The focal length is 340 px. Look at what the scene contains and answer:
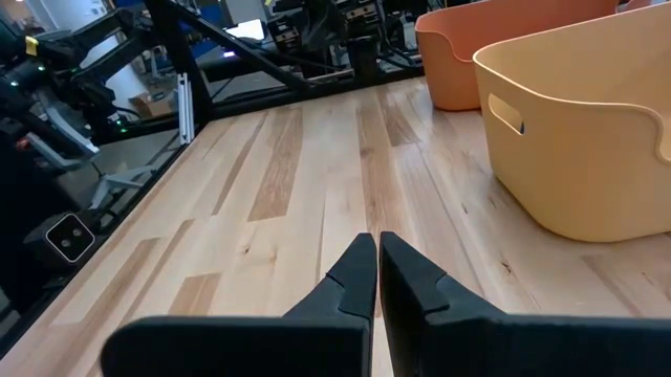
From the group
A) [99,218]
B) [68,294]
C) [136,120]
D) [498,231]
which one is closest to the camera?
[498,231]

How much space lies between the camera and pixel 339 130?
0.550 m

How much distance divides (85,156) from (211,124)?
9.68 inches

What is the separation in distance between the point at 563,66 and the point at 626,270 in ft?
0.633

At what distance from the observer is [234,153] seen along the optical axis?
56.4 centimetres

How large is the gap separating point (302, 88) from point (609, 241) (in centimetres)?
60.2

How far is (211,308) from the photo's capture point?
0.931 feet

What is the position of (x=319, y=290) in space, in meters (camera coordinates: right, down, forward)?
(-0.004, 0.020, 0.069)

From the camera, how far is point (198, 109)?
740 mm

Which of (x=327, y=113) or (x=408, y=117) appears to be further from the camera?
(x=327, y=113)

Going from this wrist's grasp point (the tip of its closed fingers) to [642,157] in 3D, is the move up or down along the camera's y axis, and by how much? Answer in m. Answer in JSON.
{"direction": "up", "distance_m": 0.038}

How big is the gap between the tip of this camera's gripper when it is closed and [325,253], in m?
0.207

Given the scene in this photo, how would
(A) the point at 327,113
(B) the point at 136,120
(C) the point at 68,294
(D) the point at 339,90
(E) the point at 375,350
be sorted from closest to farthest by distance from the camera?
1. (E) the point at 375,350
2. (C) the point at 68,294
3. (A) the point at 327,113
4. (D) the point at 339,90
5. (B) the point at 136,120

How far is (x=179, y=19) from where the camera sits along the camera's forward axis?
0.640 metres

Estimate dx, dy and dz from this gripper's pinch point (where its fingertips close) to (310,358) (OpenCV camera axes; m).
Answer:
(-0.014, -0.001, -0.074)

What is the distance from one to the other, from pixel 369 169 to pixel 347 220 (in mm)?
100

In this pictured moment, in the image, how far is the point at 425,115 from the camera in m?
0.522

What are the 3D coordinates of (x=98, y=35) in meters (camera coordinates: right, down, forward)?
(-0.448, -0.289, 0.622)

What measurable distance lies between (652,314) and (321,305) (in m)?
0.243

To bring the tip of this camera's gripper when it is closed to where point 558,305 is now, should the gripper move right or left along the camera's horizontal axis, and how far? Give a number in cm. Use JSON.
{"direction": "right", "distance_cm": 13.2}

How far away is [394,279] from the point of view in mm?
80

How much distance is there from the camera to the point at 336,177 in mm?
424

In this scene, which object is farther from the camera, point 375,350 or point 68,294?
point 68,294

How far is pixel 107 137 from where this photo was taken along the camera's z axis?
0.772 metres

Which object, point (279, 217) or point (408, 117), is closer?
point (279, 217)

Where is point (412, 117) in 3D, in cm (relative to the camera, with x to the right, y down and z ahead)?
(11.2, -11.4, 52.6)

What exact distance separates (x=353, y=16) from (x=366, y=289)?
531 mm
